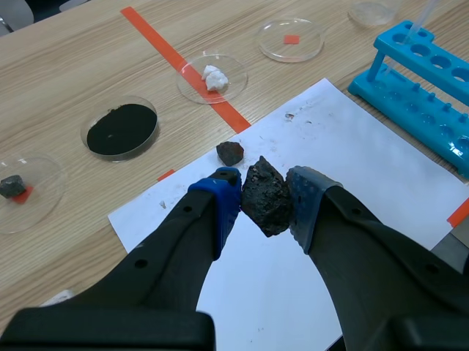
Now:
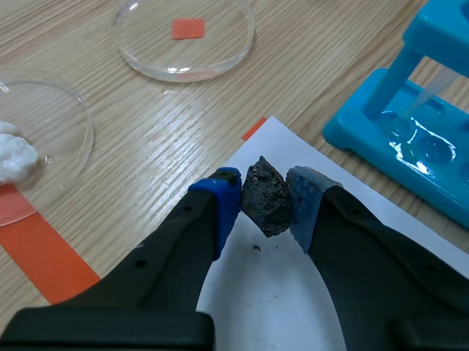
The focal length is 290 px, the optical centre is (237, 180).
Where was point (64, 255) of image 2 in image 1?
[235, 115]
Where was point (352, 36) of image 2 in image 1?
[374, 49]
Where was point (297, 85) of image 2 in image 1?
[339, 68]
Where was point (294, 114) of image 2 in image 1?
[336, 79]
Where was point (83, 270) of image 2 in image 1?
[242, 120]
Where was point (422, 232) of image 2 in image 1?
[382, 128]
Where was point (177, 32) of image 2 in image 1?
[286, 40]
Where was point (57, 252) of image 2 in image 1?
[233, 114]
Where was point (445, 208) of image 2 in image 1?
[393, 118]
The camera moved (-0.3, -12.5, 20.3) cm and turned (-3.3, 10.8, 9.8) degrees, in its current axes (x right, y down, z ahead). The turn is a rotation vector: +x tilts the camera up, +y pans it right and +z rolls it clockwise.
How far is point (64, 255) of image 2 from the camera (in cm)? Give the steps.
Match in image 1: (235, 115)
Lens distortion: small
Without the rotation = (235, 115) rotated by (3.3, -10.8, -9.8) degrees = (166, 102)
Disparity in y = 102 − 255 = -153 px
Pixels from centre = 102 − 180 = -78 px
Depth = (focal length × move down − pixels from centre × move ahead) ÷ disparity = (290 × (-12.5) − (-78) × 20.3) ÷ (-153) = (-3625 − (-1583.4)) ÷ (-153) = -2041.6 ÷ (-153) = 13.3 cm
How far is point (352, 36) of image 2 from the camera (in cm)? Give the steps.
Match in image 1: (374, 49)
Lens distortion: small
Without the rotation = (374, 49) rotated by (3.3, -10.8, -9.8) degrees = (291, 21)
Disparity in x = 291 − 352 = -61 px
Pixels from centre = 291 − 237 = 54 px
Depth = (focal length × move right − pixels from centre × move ahead) ÷ disparity = (290 × (-0.3) − 54 × 20.3) ÷ (-61) = (-87 − 1096.2) ÷ (-61) = -1183.2 ÷ (-61) = 19.4 cm
